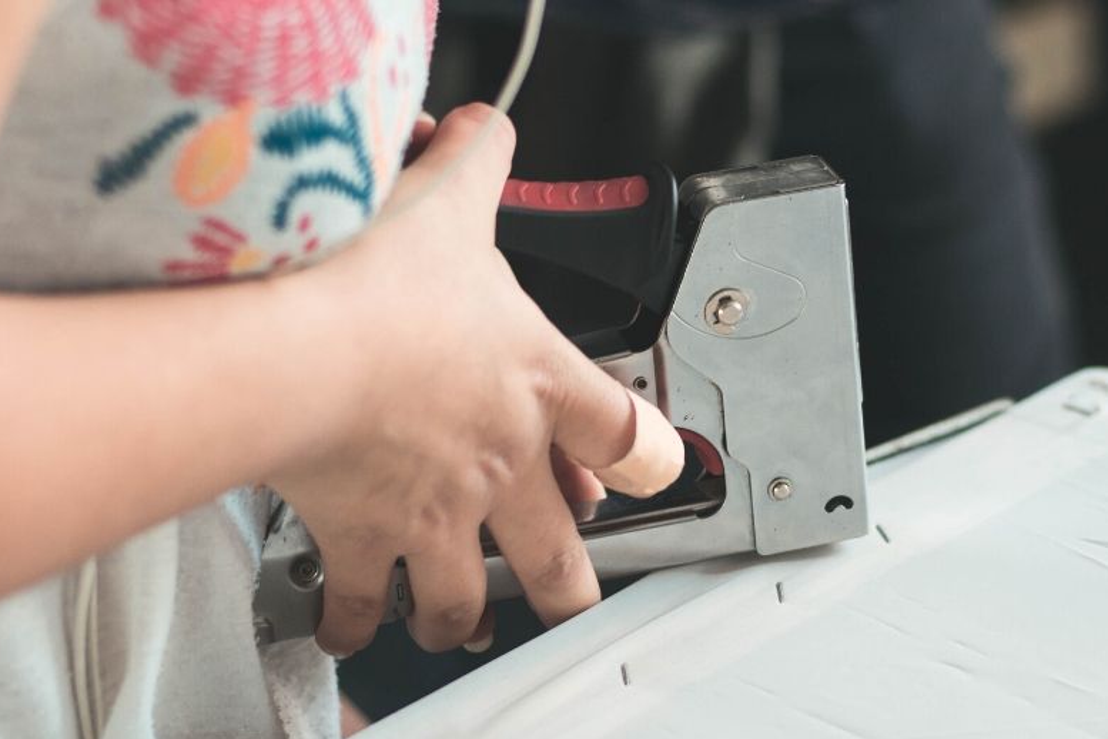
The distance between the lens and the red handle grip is 64.1 centimeters.
